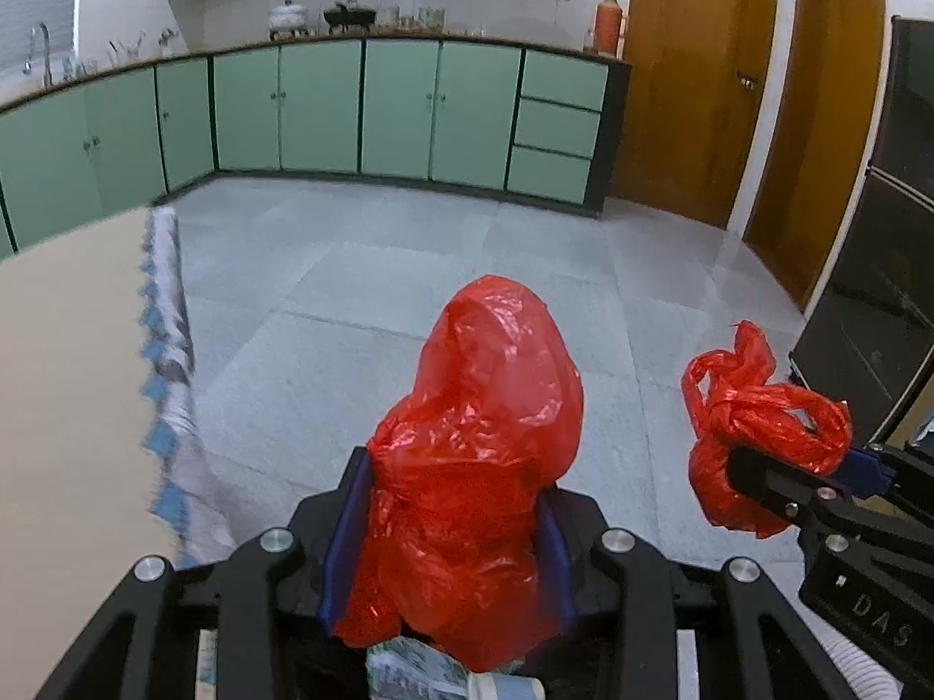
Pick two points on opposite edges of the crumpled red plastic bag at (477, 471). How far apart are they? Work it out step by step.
Real size ≈ 4.6 cm
Edges: (369, 453), (554, 485)
Size in the image = √((554 − 369)² + (485 − 453)²) = 188 px
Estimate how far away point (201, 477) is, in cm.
14.6
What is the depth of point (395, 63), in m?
1.654
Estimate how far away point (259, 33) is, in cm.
203.0
